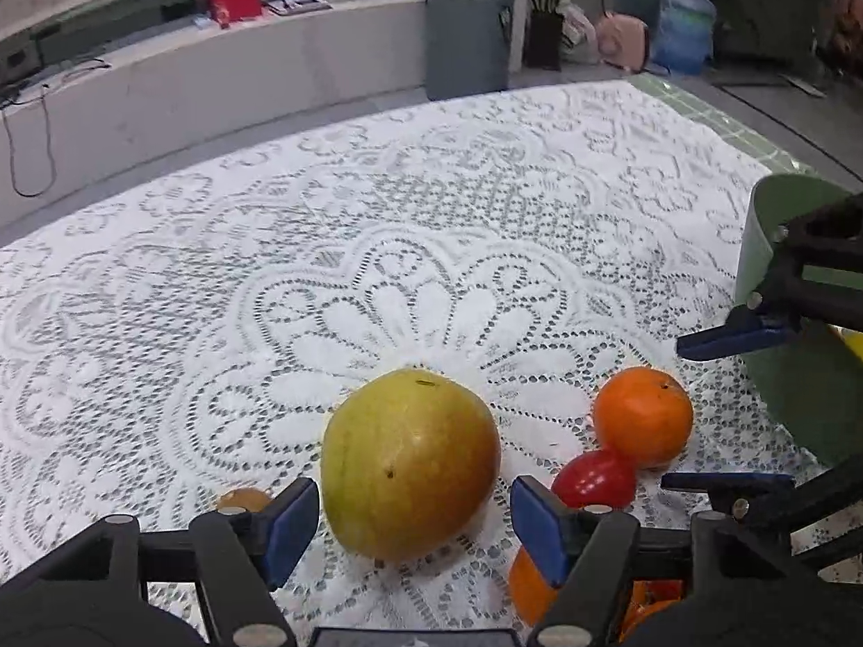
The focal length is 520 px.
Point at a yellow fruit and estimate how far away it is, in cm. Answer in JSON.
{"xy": [409, 466], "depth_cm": 15.6}
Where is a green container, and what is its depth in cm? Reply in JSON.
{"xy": [814, 387], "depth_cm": 17.7}
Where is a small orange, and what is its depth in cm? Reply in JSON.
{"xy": [640, 413], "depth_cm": 19.2}
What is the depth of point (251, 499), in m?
0.183
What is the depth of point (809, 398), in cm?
18.3
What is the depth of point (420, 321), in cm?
27.0
